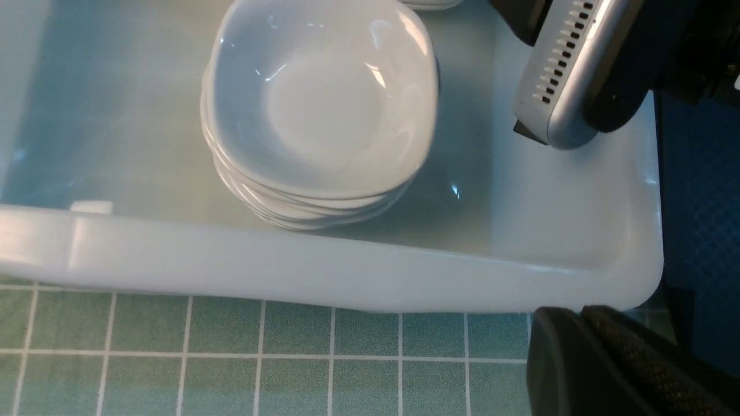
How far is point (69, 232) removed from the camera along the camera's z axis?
0.696ft

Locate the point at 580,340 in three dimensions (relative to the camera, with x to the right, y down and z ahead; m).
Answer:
(0.040, 0.024, 0.100)

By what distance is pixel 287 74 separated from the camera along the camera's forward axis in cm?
31.4

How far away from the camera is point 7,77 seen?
1.197ft

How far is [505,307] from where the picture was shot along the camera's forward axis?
0.235 m

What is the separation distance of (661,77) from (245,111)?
205mm

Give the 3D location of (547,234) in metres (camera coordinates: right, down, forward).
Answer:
(0.109, 0.012, 0.325)

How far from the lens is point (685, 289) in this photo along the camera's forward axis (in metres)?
0.373

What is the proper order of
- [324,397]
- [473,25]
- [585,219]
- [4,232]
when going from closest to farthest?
[4,232] → [585,219] → [324,397] → [473,25]

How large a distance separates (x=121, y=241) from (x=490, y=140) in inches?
11.28

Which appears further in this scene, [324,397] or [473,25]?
[473,25]

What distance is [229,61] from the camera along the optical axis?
29.0 cm

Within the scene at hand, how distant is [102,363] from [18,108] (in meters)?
0.186

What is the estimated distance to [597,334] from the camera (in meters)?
0.102

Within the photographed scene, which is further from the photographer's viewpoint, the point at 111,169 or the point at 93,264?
the point at 111,169

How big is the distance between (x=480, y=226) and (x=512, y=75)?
0.434 ft

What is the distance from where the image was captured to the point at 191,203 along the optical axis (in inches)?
14.37

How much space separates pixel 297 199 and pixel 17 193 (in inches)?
8.23

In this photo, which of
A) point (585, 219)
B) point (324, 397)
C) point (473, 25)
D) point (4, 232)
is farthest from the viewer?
point (473, 25)

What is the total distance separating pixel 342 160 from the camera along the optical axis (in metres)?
0.305

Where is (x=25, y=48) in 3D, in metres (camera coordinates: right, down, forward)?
(-0.246, -0.118, 0.371)

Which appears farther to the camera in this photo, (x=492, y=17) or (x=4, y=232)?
(x=492, y=17)

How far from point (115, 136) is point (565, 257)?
1.013ft
